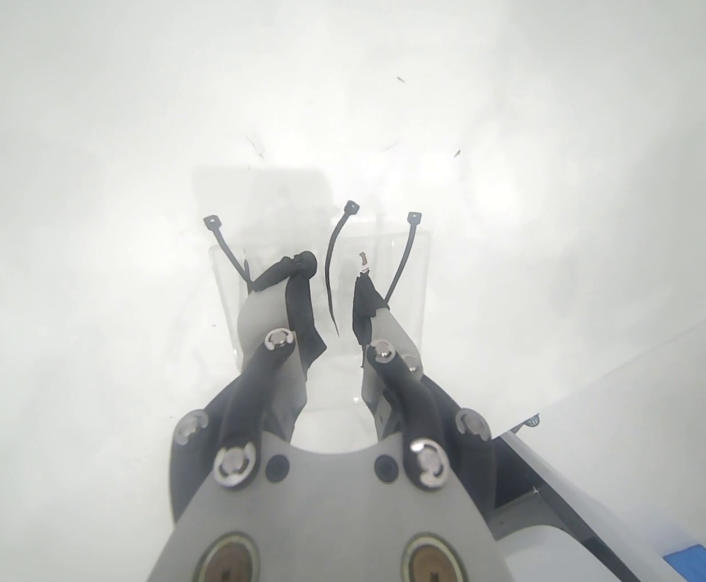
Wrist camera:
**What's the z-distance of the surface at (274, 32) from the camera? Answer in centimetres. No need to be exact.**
About 11 centimetres

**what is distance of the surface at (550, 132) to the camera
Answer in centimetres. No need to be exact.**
About 15 centimetres

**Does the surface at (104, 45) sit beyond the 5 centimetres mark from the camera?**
Yes

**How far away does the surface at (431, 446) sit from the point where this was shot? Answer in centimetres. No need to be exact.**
About 6 centimetres

